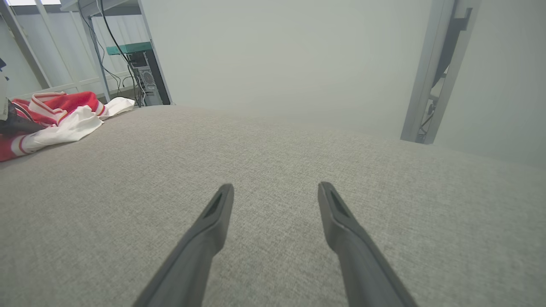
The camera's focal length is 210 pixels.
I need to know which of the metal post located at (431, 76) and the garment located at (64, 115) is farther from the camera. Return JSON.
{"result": "metal post"}
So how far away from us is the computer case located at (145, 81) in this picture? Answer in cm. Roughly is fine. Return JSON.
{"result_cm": 149}
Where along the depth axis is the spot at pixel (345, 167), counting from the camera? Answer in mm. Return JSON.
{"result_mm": 184}
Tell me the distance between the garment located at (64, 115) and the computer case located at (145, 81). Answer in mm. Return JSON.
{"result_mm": 1391}
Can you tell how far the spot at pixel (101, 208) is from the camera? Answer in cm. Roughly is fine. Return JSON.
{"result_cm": 16}
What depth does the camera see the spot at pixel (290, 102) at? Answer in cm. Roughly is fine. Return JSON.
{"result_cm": 63}
